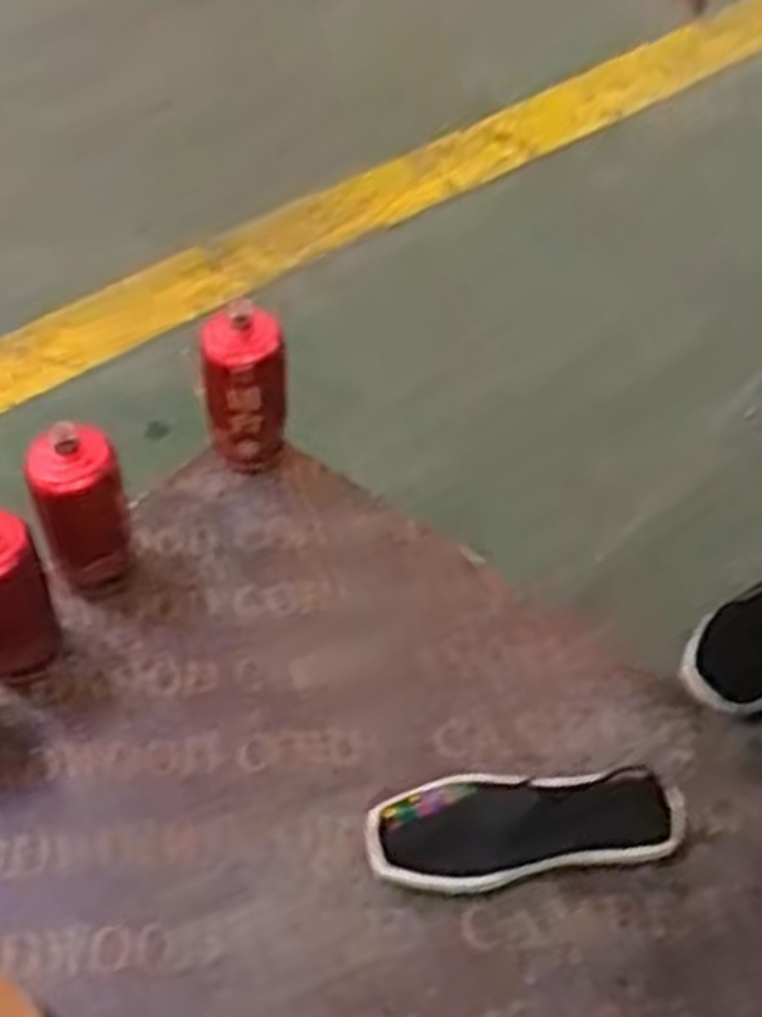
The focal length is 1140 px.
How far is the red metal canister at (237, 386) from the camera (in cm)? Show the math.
Opposite edges: (239, 300), (251, 473)
True size: about 16.6 cm
Apparent size = sqrt((251 - 239)^2 + (473 - 300)^2) = 173 px
Depth = focal length * true size / apparent size = 1140 * 16.6 / 173 = 109.4 cm
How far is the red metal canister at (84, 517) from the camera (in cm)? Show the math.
Opposite edges: (56, 423), (110, 584)
True size: about 15.0 cm
Apparent size = sqrt((110 - 56)^2 + (584 - 423)^2) = 170 px
Depth = focal length * true size / apparent size = 1140 * 15.0 / 170 = 100.6 cm
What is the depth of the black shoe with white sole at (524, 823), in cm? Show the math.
Opposite edges: (364, 840), (686, 823)
True size: about 25.2 cm
Apparent size = sqrt((686 - 364)^2 + (840 - 823)^2) = 322 px
Depth = focal length * true size / apparent size = 1140 * 25.2 / 322 = 89.2 cm
